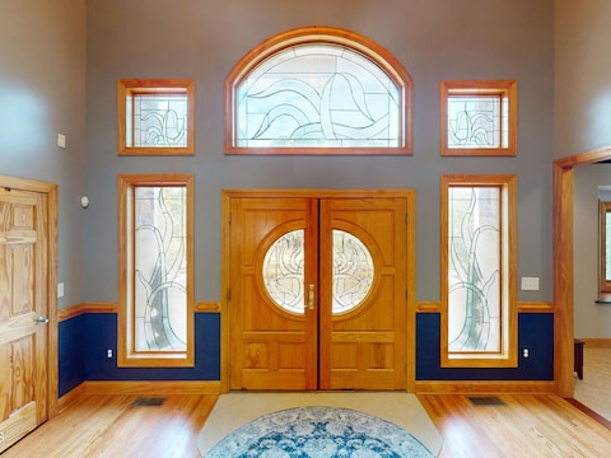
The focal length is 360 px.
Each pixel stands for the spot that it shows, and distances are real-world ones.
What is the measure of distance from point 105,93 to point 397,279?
142 inches

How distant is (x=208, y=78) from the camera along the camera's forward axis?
3.74 m

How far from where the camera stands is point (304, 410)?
10.9 ft

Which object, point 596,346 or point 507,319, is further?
point 596,346

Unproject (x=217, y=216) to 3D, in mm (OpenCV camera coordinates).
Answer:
(-911, -124, 3716)

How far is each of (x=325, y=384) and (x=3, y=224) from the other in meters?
3.13

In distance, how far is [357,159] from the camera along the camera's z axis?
146 inches

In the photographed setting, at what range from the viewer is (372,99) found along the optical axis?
3825 mm

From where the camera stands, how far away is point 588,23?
326 centimetres

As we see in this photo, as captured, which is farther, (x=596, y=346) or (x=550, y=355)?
(x=596, y=346)

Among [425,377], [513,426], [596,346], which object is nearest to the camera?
[513,426]

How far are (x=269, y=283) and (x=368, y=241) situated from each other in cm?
112

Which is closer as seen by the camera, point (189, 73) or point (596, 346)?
point (189, 73)

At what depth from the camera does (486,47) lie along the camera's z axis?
3.71 metres

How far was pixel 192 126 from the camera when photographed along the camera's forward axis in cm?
373

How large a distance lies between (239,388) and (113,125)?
9.93 feet

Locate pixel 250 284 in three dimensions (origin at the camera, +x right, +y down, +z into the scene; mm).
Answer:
(-571, 575, 3722)

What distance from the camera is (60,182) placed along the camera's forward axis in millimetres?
3431

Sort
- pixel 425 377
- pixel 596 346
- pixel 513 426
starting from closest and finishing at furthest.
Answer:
pixel 513 426 → pixel 425 377 → pixel 596 346

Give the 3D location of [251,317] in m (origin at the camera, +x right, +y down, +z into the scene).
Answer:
(-0.56, 0.92, 3.73)

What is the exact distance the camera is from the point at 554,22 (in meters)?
3.70

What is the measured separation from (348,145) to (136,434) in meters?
3.28

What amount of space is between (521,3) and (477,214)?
2256 millimetres
